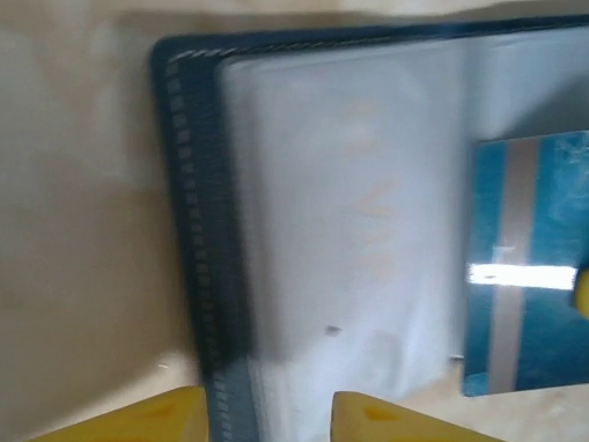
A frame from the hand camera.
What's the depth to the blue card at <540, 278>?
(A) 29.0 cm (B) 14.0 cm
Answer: B
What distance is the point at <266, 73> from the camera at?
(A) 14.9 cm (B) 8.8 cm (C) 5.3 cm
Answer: B
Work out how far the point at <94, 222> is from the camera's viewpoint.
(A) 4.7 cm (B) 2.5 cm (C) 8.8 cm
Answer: C
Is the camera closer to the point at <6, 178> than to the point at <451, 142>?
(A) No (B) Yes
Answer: B
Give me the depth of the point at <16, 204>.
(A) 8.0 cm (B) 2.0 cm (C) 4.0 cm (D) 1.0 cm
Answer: A
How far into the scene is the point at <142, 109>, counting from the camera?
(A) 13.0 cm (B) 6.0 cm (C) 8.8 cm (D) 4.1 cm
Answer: C
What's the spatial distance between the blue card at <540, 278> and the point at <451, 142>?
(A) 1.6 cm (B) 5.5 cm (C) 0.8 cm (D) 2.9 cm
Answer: B
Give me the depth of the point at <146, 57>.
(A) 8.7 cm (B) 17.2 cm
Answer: A
